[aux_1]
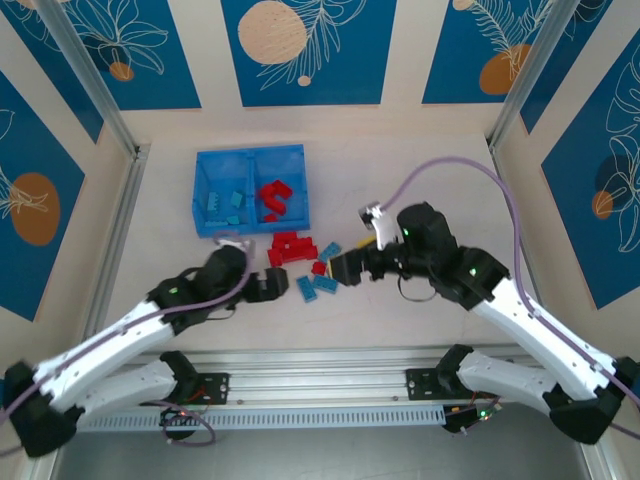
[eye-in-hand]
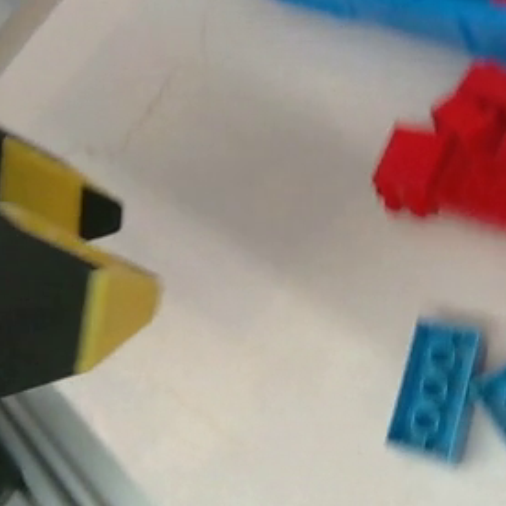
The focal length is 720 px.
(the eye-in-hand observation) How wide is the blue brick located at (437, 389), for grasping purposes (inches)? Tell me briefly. About 1.4 inches.
